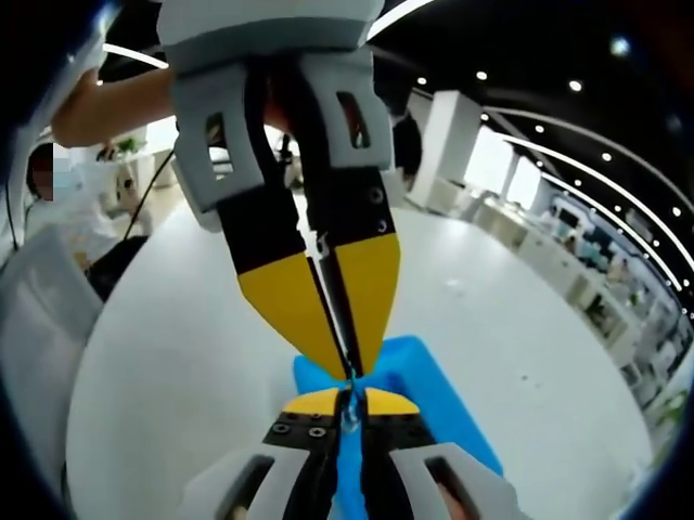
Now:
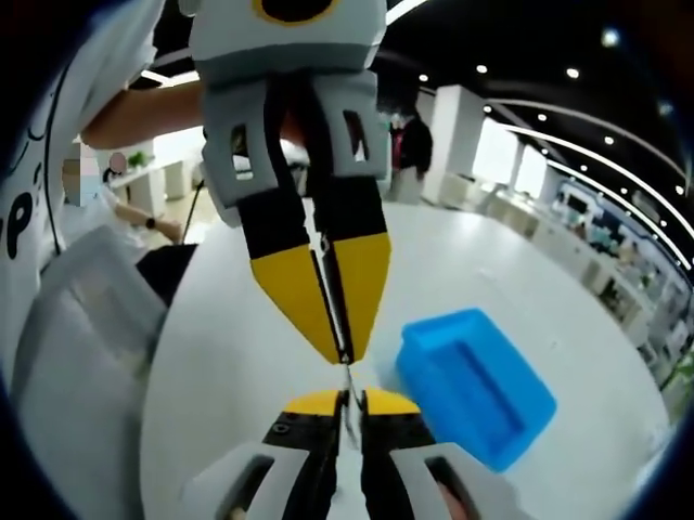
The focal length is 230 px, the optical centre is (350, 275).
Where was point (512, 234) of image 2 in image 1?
[493, 242]
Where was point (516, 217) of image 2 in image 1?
[504, 226]
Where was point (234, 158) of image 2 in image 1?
moved
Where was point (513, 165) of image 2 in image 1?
[506, 175]
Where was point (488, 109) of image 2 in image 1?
[485, 117]
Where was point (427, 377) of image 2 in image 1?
hidden
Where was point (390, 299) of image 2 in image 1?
hidden
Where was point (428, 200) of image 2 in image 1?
[415, 204]
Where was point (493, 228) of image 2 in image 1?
[473, 233]
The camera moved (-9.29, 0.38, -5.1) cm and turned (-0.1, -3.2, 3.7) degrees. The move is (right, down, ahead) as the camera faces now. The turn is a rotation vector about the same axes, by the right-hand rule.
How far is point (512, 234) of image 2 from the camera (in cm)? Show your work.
In image 1: (493, 242)
Lens distortion: too large to triangulate
Depth ≈ 81.6 cm
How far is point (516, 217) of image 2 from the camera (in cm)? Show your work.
In image 1: (504, 226)
Lens distortion: too large to triangulate
Depth ≈ 198.4 cm
